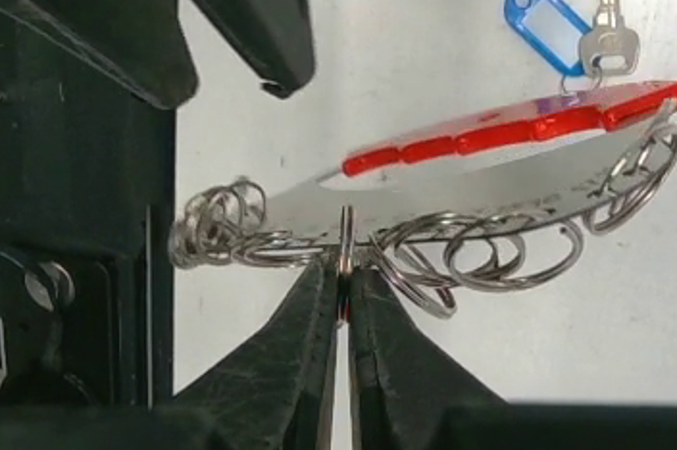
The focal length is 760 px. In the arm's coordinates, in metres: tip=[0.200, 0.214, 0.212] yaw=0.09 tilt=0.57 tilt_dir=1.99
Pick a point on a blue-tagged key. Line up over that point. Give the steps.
Blue-tagged key: pixel (539, 16)
Going straight down, the gripper lands at: (443, 83)
Offset right in the picture ≈ 0.040 m
Offset up in the picture ≈ 0.032 m
Picture right, in the arm's axes = (cos(yaw), sin(yaw)) = (cos(0.09), sin(0.09)) = (0.996, 0.090)
Picture up, in the arm's axes = (-sin(yaw), cos(yaw)) = (-0.090, 0.996)
Move = offset right × picture right + offset up × picture up = 0.040 × (0.996, 0.090) + 0.032 × (-0.090, 0.996) = (0.037, 0.035) m
Goal = tip + move = (0.200, 0.214) + (0.037, 0.035) = (0.237, 0.249) m
Distance to move = √(0.037² + 0.035²) = 0.051 m
Lined up before the move (within 0.02 m)? 0.051 ≥ 0.02, so no
